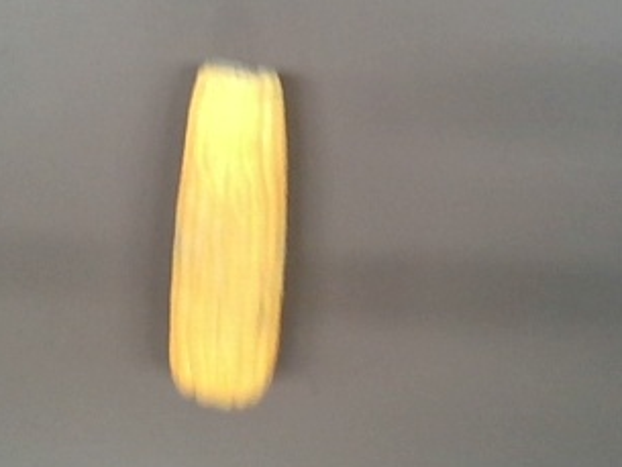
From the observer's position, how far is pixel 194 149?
32.7 cm

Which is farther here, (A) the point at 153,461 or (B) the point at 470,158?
(A) the point at 153,461

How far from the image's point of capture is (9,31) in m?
0.34

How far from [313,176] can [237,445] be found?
0.498 feet

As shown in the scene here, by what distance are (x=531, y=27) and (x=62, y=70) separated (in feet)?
0.69

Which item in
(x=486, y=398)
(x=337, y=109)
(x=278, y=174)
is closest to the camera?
(x=278, y=174)

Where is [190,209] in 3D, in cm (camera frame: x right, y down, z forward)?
(-5.1, -1.0, 33.2)

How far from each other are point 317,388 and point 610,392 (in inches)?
5.76

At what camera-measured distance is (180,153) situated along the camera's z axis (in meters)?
0.36

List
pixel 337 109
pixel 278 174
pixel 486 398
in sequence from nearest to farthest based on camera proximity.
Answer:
pixel 278 174, pixel 337 109, pixel 486 398

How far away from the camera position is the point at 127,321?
0.39 metres

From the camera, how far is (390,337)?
15.57 inches

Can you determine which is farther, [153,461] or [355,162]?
[153,461]

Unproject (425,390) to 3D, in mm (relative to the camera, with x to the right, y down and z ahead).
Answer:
(57, 79, 405)

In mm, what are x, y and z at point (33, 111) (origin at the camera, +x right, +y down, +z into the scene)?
(-129, -57, 357)

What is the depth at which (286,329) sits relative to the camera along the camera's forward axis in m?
0.39

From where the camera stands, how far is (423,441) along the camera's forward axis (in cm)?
41.5

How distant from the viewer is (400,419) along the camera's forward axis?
1.348ft

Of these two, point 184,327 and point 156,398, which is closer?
point 184,327

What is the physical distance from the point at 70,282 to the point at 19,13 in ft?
0.43

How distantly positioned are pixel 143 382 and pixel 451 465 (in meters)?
0.17

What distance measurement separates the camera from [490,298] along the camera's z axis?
0.39 meters

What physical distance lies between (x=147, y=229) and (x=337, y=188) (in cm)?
9.3
